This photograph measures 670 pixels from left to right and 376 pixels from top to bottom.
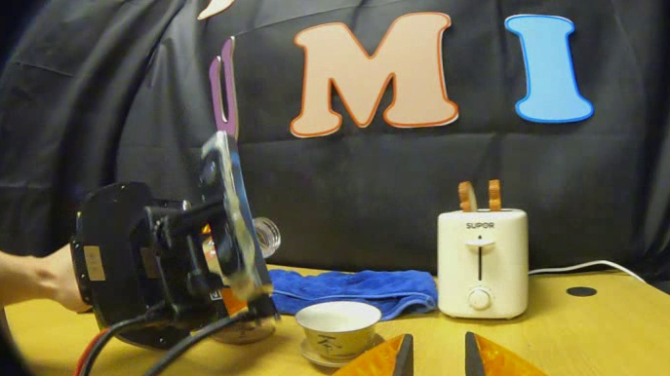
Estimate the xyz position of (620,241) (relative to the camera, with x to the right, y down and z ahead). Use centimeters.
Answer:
(55.6, 12.0, 41.1)

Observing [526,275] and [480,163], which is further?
[480,163]

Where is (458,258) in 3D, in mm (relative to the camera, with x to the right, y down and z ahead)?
(160, 108, 375)

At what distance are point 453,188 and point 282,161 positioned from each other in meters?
0.42

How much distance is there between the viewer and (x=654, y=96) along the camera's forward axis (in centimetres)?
34.7

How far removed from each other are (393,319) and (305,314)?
0.17m

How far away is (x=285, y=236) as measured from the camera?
808mm

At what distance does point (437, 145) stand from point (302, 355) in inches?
19.66

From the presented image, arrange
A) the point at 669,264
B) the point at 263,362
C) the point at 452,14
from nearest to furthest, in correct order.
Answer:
the point at 263,362 → the point at 669,264 → the point at 452,14

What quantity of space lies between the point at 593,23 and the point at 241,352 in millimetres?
943

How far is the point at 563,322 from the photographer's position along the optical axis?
0.28m

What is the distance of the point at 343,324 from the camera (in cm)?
28.0

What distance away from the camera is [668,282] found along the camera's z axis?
323 millimetres

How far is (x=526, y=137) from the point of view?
1.688 feet

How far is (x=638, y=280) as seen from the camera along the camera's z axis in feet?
1.11

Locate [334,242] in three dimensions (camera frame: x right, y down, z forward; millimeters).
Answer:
(-6, 147, 747)

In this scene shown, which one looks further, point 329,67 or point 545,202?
point 329,67

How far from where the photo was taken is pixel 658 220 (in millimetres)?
350

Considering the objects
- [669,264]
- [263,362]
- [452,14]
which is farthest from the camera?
[452,14]

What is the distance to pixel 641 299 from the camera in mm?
262

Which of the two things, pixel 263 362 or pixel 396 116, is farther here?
pixel 396 116

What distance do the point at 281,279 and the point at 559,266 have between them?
0.55 meters

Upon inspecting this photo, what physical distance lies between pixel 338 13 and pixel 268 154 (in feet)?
1.48
